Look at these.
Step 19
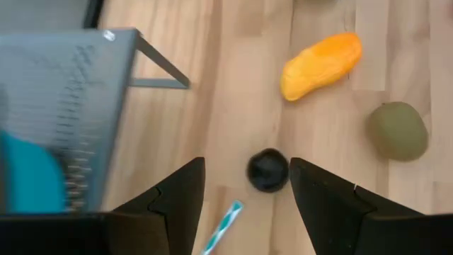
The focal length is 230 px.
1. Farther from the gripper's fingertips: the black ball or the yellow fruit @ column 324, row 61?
the yellow fruit
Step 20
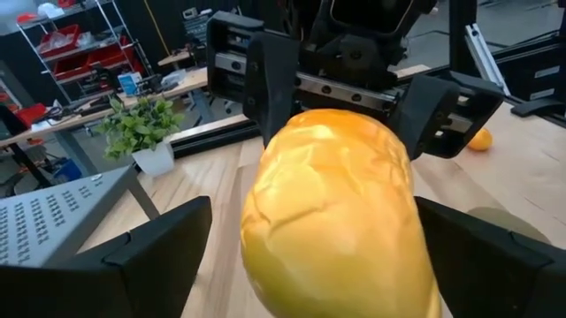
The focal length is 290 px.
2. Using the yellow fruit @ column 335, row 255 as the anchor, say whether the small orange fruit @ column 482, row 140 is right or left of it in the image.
right
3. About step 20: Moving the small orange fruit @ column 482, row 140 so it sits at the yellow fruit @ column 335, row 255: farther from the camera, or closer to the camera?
closer
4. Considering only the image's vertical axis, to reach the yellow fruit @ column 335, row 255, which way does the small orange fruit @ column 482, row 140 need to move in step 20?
down
